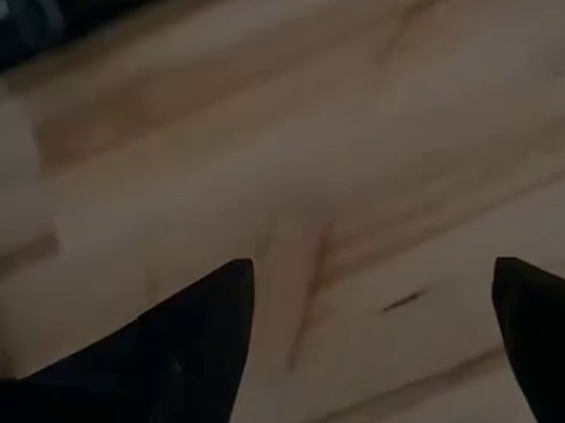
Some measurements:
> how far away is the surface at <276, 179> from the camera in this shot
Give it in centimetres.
About 25.9 centimetres.
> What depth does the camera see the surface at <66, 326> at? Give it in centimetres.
Maybe 27.1 centimetres.
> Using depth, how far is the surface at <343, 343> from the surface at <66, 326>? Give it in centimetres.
approx 14.8 centimetres
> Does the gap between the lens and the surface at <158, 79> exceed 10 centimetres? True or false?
True
